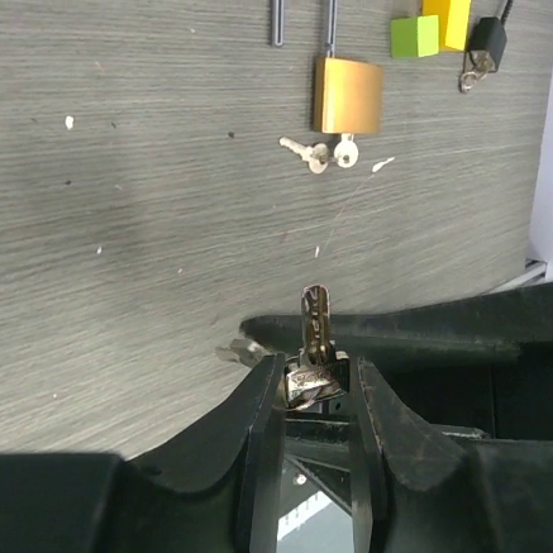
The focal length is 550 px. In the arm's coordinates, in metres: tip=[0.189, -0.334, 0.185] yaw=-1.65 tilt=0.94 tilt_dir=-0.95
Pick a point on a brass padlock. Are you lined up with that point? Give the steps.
Brass padlock: pixel (347, 79)
Spot straight below the gripper: (308, 371)
Error right in the image: about 0.188 m
Error up in the image: about 0.090 m
Image right, in the arm's axes = (cos(yaw), sin(yaw)) = (cos(-1.65), sin(-1.65)) = (-0.079, -0.997)
Image up, in the arm's axes = (-sin(yaw), cos(yaw)) = (0.997, -0.079)
Move = error right * image right + error up * image up = 0.188 * (-0.079, -0.997) + 0.090 * (0.997, -0.079) = (0.075, -0.195) m
Target = tip + move = (0.189, -0.334) + (0.075, -0.195) = (0.264, -0.529) m
Distance to move = sqrt(0.075^2 + (-0.195)^2) = 0.209 m
Lined up (within 0.02 m)? 0.209 >= 0.02, so no
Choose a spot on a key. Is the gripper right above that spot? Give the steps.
Key: pixel (313, 155)
Spot straight below the gripper: (308, 371)
Error right in the image: about 0.173 m
Error up in the image: about 0.043 m
Image right, in the arm's axes = (cos(yaw), sin(yaw)) = (cos(-1.65), sin(-1.65)) = (-0.079, -0.997)
Image up, in the arm's axes = (-sin(yaw), cos(yaw)) = (0.997, -0.079)
Move = error right * image right + error up * image up = 0.173 * (-0.079, -0.997) + 0.043 * (0.997, -0.079) = (0.029, -0.176) m
Target = tip + move = (0.189, -0.334) + (0.029, -0.176) = (0.218, -0.510) m
Distance to move = sqrt(0.029^2 + (-0.176)^2) = 0.178 m
Lined up (within 0.02 m)? 0.178 >= 0.02, so no
